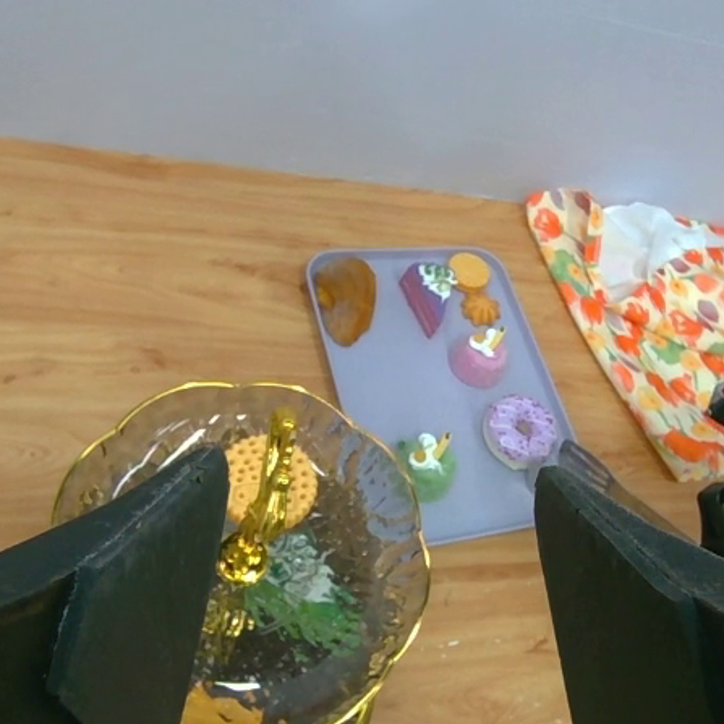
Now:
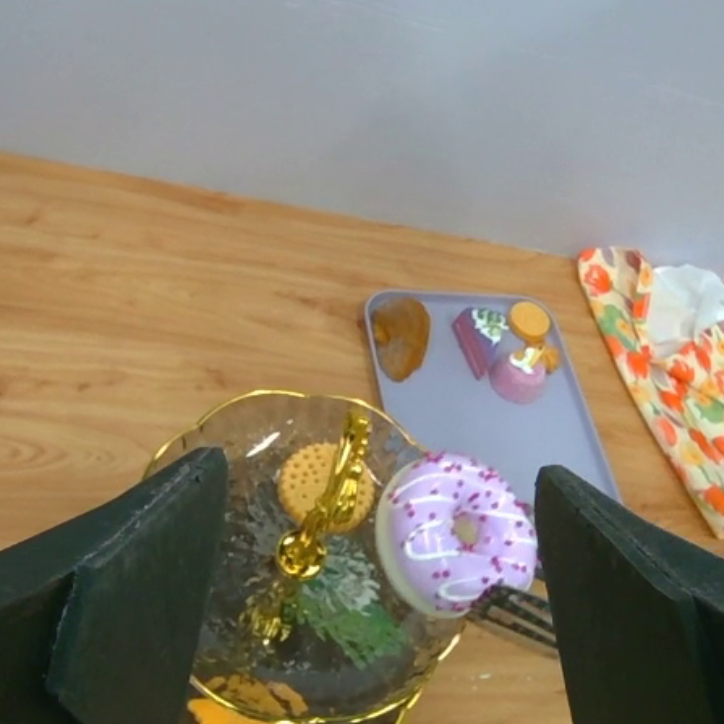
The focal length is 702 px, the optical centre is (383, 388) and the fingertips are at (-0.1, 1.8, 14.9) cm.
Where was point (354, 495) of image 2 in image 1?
[285, 500]
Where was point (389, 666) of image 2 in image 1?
[343, 670]
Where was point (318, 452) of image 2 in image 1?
[253, 446]
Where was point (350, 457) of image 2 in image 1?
[277, 462]
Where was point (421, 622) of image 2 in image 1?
[377, 620]
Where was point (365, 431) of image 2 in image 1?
[290, 431]
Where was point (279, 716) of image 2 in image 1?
out of view
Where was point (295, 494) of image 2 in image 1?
[232, 494]
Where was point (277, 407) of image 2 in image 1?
[206, 400]
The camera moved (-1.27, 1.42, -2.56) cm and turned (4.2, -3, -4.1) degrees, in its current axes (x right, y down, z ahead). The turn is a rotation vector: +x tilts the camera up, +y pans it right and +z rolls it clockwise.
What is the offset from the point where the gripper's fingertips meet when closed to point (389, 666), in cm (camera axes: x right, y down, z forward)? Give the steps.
Same point in image 1: (343, 670)
Lens distortion: small
Corrected for the turn = (343, 670) rotated by (-4.2, 3, 4.1) degrees = (357, 728)
Disparity in y = 728 - 666 = 62 px
Pixels from centre = 728 - 388 = 340 px
Depth = (focal length * move down - pixels from centre * move ahead) / disparity = (702 * 1.42 - 340 * (-2.56)) / 62 = (996.84 - (-870.4)) / 62 = 1867.24 / 62 = 30.1 cm
Right of the camera = (x - centre x) * depth / focal length = (389 - 383) * 30.1 / 702 = 0.3 cm
Down from the camera = (y - centre y) * depth / focal length = (666 - 388) * 30.1 / 702 = 11.9 cm
Offset = (right, down, depth) - fingertips = (0.3, 11.9, 30.1) - (-0.1, 1.8, 14.9) = (0.4, 10.1, 15.2) cm
Is that point where the fingertips would close? no
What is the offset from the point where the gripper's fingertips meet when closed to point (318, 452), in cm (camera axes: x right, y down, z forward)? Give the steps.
Same point in image 1: (253, 446)
Lens distortion: small
Corrected for the turn = (253, 446) rotated by (-4.2, 3, 4.1) degrees = (284, 489)
Disparity in y = 489 - 452 = 37 px
Pixels from centre = 489 - 388 = 101 px
Depth = (focal length * move down - pixels from centre * move ahead) / disparity = (702 * 1.42 - 101 * (-2.56)) / 37 = (996.84 - (-258.56)) / 37 = 1255.4 / 37 = 33.9 cm
Right of the camera = (x - centre x) * depth / focal length = (318 - 383) * 33.9 / 702 = -3.1 cm
Down from the camera = (y - centre y) * depth / focal length = (452 - 388) * 33.9 / 702 = 3.1 cm
Offset = (right, down, depth) - fingertips = (-3.1, 3.1, 33.9) - (-0.1, 1.8, 14.9) = (-3.0, 1.3, 19.0) cm
Is that point where the fingertips would close? no
